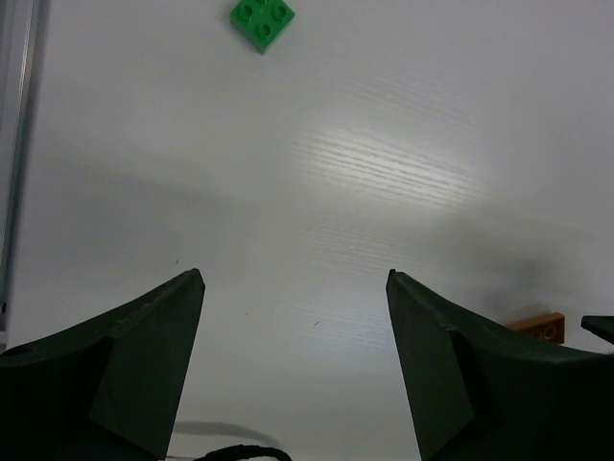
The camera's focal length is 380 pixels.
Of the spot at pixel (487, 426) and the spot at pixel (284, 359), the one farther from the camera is the spot at pixel (284, 359).
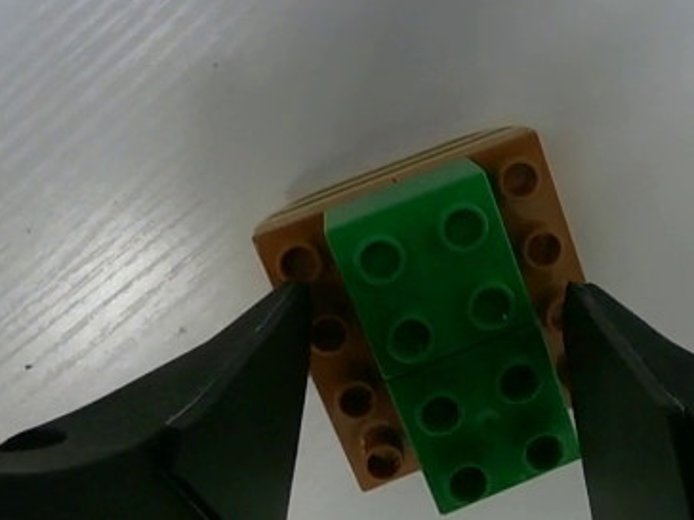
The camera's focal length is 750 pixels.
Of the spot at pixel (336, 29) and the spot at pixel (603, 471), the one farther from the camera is the spot at pixel (336, 29).
